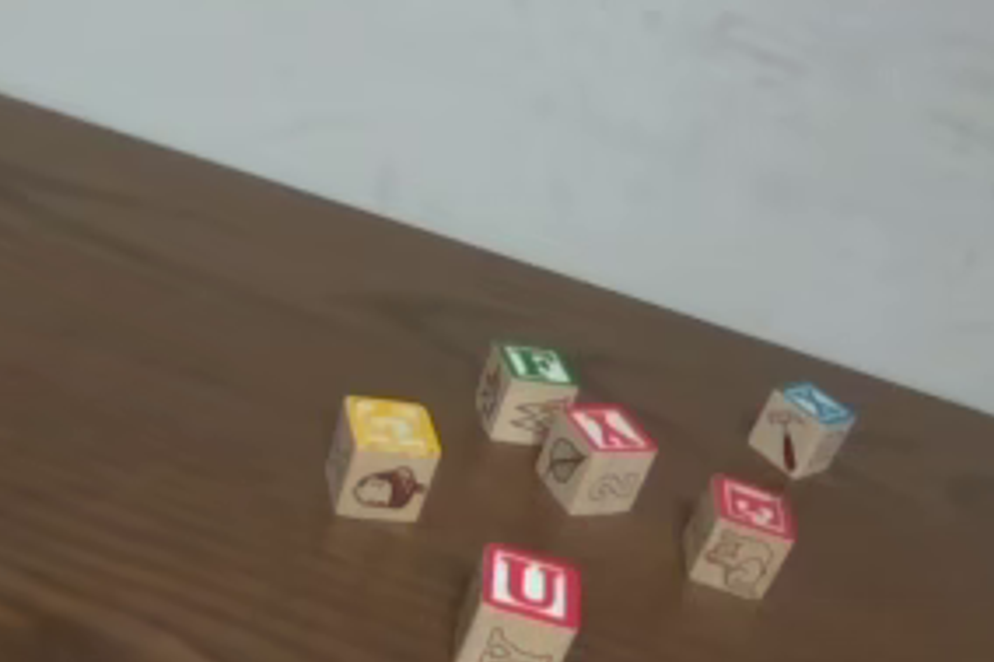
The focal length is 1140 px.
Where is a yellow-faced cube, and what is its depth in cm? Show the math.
Pixel: (386, 450)
Edges: (377, 516), (390, 401)
Apparent span = sqrt((390 - 377)^2 + (516 - 401)^2) = 116 px
Actual span: about 4.0 cm
Depth = focal length * actual span / apparent span = 1140 * 4.0 / 116 = 39.3 cm
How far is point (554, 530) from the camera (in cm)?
42.5
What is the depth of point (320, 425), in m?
0.44
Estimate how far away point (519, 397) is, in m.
0.46
